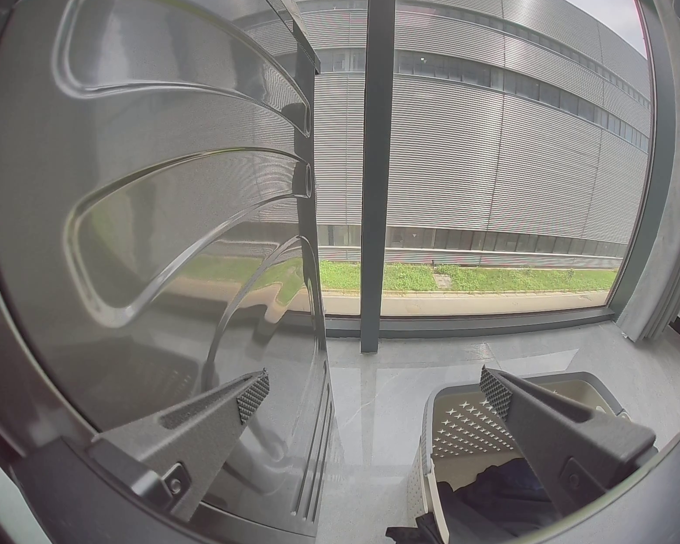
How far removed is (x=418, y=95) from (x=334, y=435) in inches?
41.33

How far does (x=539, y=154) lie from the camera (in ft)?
1.88

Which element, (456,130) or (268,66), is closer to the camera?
(268,66)

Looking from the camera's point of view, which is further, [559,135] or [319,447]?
[559,135]

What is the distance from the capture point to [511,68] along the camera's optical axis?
45.1cm

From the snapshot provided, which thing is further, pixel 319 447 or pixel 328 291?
pixel 328 291

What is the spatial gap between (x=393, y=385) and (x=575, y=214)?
103.8cm

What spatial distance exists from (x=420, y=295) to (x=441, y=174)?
1.597 ft

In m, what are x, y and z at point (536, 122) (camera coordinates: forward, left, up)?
(0.521, -0.683, 0.532)

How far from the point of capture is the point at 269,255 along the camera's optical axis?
0.20 metres

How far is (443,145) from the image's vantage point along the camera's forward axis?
627 millimetres

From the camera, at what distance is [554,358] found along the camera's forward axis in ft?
2.19

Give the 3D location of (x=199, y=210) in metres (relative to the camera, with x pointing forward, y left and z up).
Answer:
(0.112, 0.077, 0.032)

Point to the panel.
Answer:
[153,185]

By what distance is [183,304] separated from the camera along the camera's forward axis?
0.343ft

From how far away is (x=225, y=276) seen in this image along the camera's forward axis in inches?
5.56

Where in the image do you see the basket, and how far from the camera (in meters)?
(466, 431), 0.375 meters

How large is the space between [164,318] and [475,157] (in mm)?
861

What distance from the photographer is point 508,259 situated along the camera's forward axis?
2.566 feet
